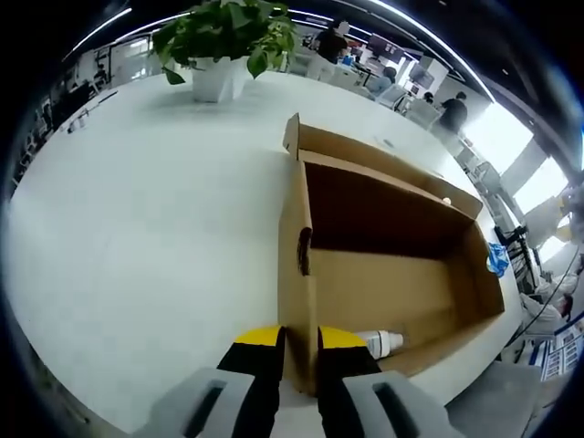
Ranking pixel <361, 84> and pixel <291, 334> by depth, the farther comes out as pixel <361, 84>.
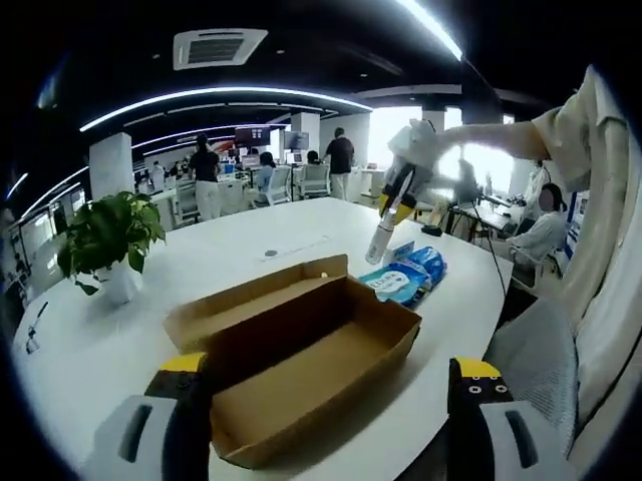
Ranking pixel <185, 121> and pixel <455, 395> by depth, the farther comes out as pixel <185, 121>.
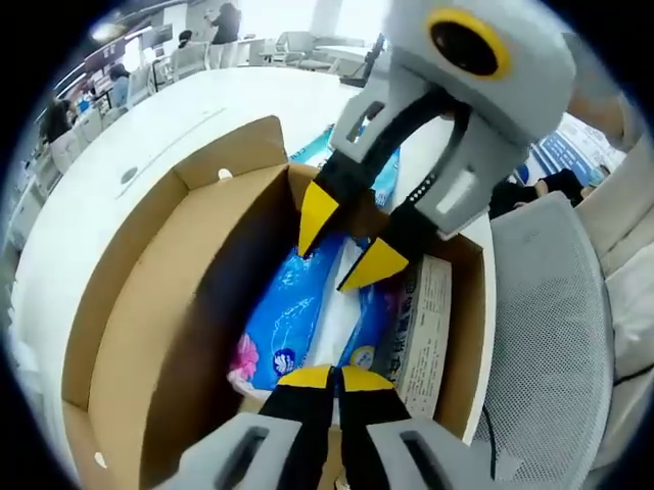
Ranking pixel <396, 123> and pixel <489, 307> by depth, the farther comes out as pixel <489, 307>.
